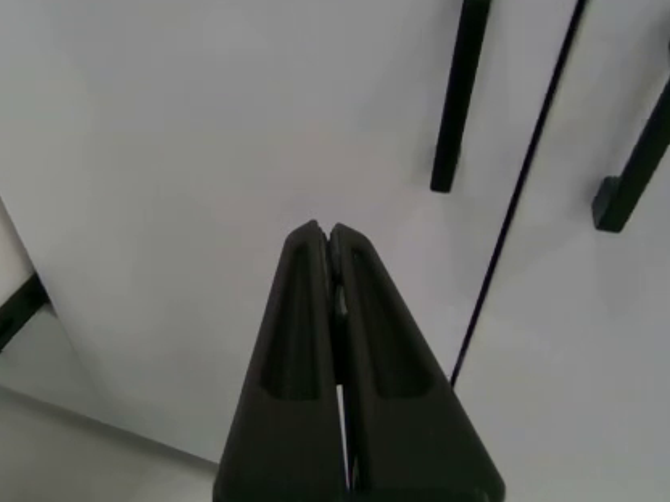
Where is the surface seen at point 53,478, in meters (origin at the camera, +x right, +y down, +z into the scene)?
(-0.381, 0.309, 0.672)

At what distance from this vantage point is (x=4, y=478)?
66.7 cm

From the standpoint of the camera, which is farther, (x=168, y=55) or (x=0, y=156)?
(x=0, y=156)

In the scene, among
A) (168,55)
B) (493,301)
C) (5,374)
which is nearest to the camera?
(168,55)

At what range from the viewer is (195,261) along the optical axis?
15.51 inches

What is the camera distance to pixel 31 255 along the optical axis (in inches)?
18.06

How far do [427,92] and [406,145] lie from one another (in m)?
0.032

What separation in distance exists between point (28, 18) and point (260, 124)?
0.155 meters

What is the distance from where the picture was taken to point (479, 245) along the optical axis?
1.038 feet

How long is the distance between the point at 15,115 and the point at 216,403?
1.062 feet

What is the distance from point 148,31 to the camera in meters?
0.282

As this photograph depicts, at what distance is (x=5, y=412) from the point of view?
2.360 feet

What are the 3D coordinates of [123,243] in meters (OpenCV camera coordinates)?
(-0.171, -0.006, 0.407)

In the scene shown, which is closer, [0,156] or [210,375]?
[0,156]

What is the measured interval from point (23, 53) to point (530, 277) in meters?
0.343

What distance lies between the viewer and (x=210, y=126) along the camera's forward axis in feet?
1.021

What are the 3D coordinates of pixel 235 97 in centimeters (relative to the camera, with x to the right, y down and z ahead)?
(-5.7, -8.7, 29.4)

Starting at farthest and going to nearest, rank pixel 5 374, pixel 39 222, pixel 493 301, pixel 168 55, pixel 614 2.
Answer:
1. pixel 5 374
2. pixel 39 222
3. pixel 493 301
4. pixel 168 55
5. pixel 614 2

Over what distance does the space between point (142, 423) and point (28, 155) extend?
37.3 cm

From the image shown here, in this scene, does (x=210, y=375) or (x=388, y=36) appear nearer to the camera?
(x=388, y=36)

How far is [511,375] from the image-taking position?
14.93 inches

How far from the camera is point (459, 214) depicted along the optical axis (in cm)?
30.6

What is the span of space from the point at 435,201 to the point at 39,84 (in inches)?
10.39
